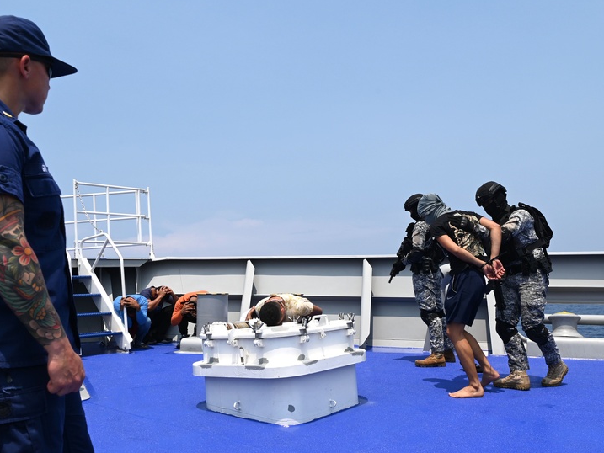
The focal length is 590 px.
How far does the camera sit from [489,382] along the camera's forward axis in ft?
16.9

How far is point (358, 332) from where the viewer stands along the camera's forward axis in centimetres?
785

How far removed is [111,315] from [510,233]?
18.5 ft

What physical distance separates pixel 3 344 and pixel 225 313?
6341 millimetres

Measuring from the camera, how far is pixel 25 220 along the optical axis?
157 cm

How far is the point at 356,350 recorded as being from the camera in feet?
14.6

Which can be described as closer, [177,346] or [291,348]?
[291,348]

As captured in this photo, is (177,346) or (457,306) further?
(177,346)

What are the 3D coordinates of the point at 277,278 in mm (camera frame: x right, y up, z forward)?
(-367, -780, 8767)

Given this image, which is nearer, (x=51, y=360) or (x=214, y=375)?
(x=51, y=360)

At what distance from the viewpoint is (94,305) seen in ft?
30.2

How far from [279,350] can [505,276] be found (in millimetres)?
2266

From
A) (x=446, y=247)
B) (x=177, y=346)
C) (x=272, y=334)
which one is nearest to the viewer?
(x=272, y=334)

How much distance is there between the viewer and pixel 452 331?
4.73 m

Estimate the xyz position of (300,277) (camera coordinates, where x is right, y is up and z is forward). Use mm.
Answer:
(-25, -755, 8622)

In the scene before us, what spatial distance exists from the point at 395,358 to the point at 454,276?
237 cm

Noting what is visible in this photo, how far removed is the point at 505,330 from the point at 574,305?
9.53 ft

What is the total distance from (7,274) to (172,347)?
24.0 ft

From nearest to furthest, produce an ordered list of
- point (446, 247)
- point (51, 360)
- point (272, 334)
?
point (51, 360)
point (272, 334)
point (446, 247)

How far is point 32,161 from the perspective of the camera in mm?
1587

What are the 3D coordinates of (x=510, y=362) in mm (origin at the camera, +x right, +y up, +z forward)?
(1785, -1169, 5018)

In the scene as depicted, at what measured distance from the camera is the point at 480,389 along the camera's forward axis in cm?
463

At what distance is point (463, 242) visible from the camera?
4.79m
